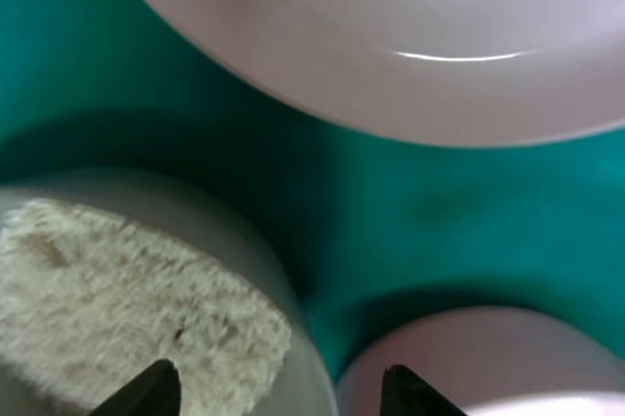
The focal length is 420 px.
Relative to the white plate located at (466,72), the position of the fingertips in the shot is lower.
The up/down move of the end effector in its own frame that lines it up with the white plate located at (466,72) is 6 centimeters up.
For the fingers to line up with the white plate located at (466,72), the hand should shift 4 centimeters right.
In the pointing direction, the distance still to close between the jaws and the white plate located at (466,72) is 3 centimeters.
